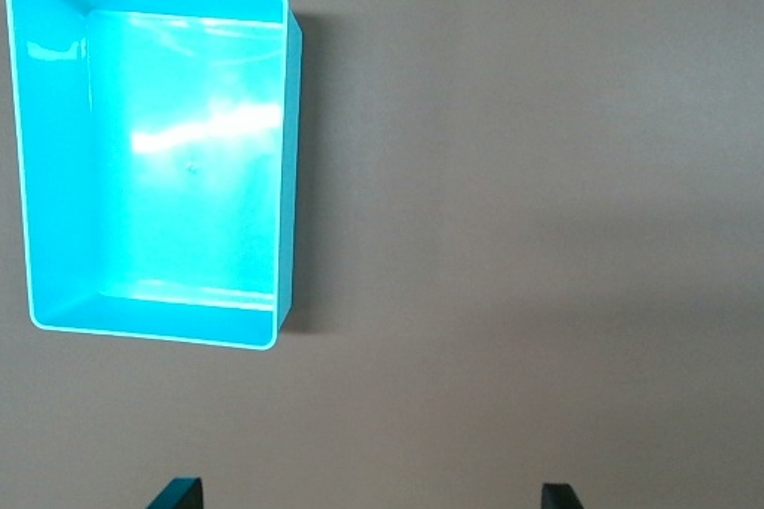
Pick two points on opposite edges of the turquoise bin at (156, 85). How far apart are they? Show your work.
True span ≈ 24.6 cm
Edge pixels: (18, 151), (295, 163)
Span in pixels = √((295 − 18)² + (163 − 151)²) = 277 px
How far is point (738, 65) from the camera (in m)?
0.56
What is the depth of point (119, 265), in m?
0.64
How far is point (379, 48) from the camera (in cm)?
57.2
